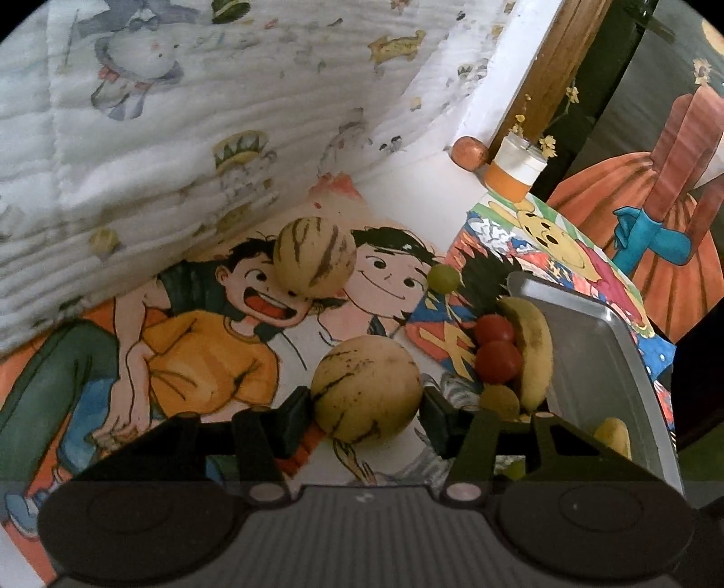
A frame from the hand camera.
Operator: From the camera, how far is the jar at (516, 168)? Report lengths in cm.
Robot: 46.0 centimeters
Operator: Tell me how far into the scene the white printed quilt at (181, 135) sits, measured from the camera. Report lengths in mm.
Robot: 110 millimeters
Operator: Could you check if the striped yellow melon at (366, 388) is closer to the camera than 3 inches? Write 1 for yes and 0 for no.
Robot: 0
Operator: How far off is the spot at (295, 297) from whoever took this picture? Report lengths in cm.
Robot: 21.5 centimeters
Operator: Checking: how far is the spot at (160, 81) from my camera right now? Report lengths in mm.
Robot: 84 millimeters
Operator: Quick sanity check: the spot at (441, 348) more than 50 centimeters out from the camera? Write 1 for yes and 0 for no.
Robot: 0
